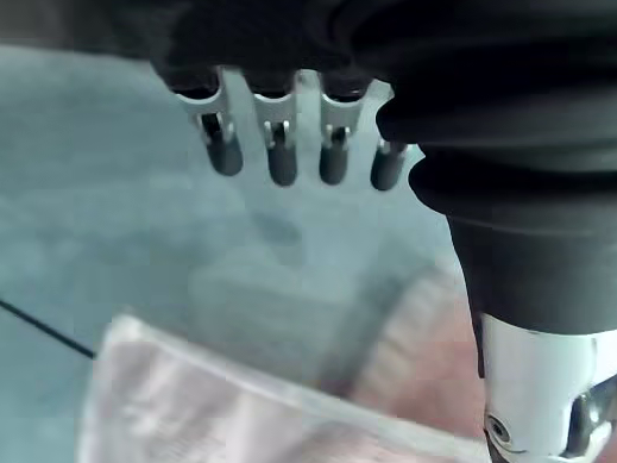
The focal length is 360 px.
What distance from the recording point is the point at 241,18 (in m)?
0.07

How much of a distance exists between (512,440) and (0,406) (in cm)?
29.2

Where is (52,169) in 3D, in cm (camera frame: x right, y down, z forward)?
(-19.1, -4.6, 27.4)

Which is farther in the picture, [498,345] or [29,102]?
[29,102]

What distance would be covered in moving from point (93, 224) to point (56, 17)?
0.16 metres

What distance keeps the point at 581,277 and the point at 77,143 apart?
0.32 meters

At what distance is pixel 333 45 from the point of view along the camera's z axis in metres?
0.07

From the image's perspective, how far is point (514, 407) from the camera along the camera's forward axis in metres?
0.07

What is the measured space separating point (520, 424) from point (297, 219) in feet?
0.47

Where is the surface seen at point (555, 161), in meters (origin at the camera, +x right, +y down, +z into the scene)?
(0.033, -0.009, 0.048)

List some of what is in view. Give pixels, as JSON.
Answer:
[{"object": "towel", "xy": [220, 461]}]

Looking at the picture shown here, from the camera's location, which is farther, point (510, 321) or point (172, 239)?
point (172, 239)

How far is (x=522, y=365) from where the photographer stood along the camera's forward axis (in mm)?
64

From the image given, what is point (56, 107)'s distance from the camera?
0.969 feet

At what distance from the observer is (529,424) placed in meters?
0.07

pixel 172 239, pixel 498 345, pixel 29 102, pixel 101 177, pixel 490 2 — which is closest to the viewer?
pixel 490 2

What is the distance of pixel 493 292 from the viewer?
6.3 cm

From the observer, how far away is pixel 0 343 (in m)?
0.24
